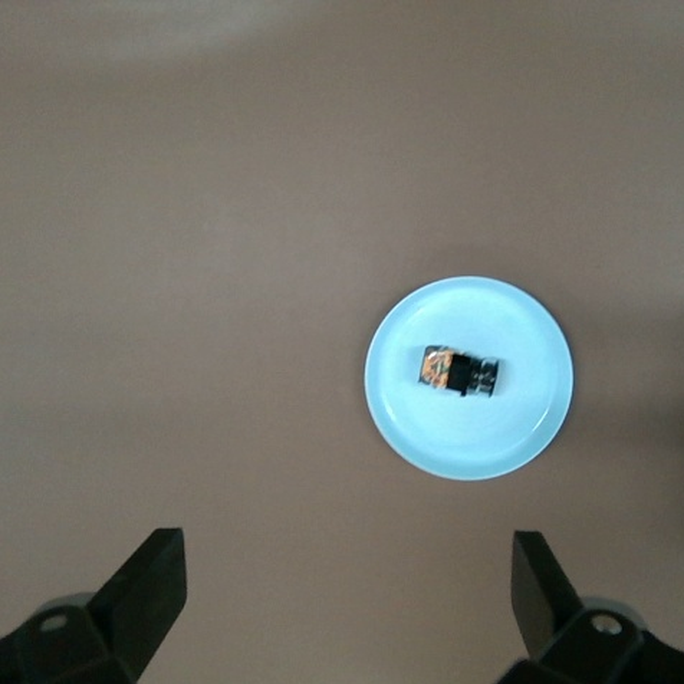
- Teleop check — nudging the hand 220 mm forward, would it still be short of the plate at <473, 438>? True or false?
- true
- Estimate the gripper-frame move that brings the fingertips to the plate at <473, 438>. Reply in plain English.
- Shift 94 mm to the right, 52 mm down and 357 mm forward.
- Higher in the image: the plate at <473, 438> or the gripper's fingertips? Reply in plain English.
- In the image, the plate at <473, 438> appears higher than the gripper's fingertips.
